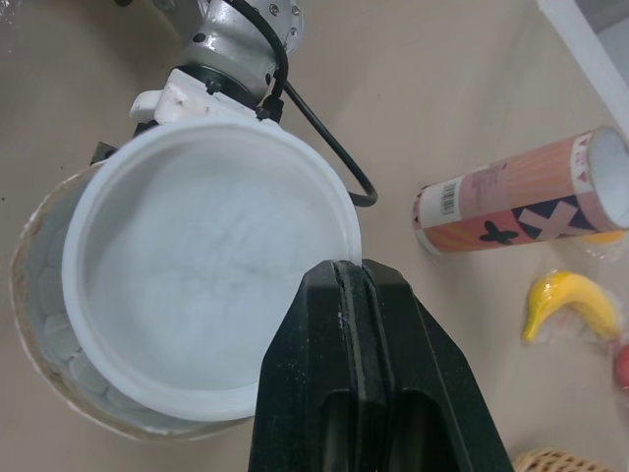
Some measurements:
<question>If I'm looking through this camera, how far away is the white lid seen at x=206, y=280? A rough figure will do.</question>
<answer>about 0.11m</answer>
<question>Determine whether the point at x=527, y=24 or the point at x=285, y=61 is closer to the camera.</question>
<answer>the point at x=285, y=61</answer>
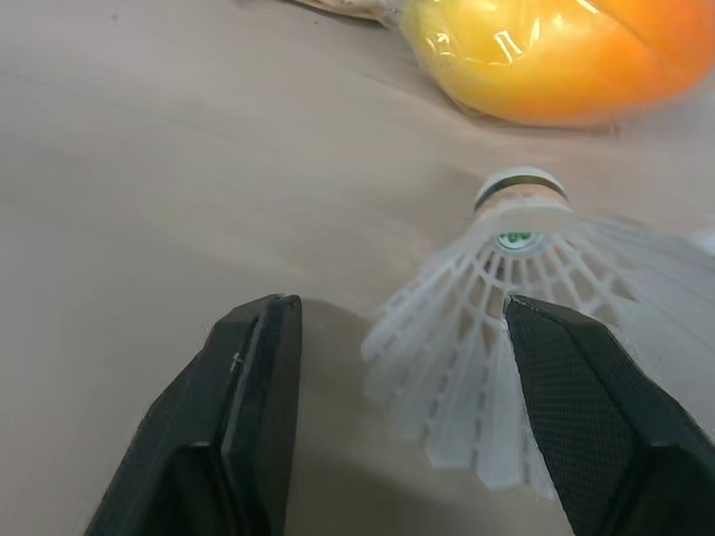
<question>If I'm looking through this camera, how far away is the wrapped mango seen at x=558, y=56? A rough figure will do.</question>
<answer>about 0.14m</answer>
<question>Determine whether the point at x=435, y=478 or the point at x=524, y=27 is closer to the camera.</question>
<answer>the point at x=435, y=478</answer>
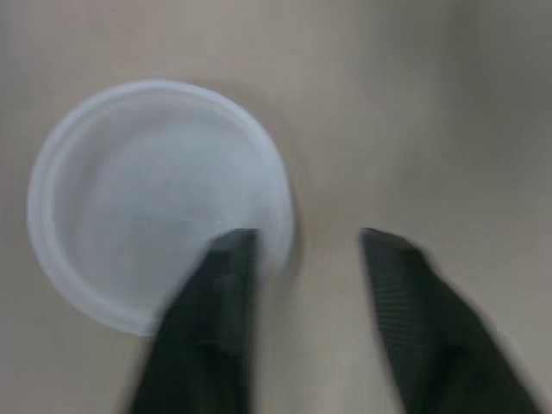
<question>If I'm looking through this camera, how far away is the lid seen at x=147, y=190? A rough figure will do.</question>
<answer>about 0.10m</answer>
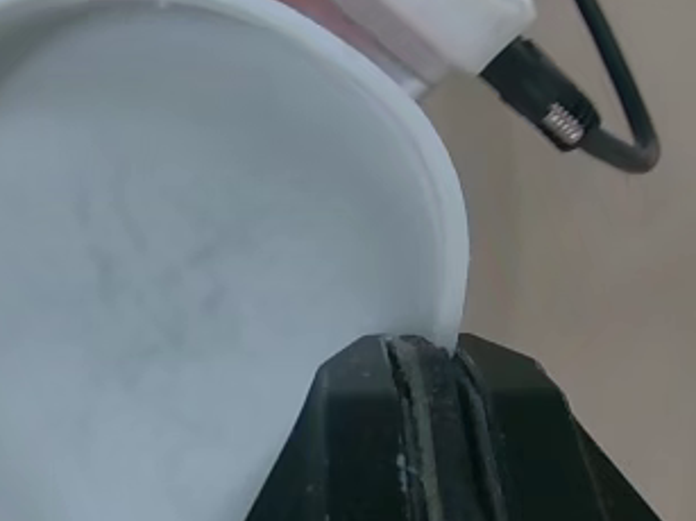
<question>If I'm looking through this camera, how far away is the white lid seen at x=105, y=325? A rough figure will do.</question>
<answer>about 0.10m</answer>
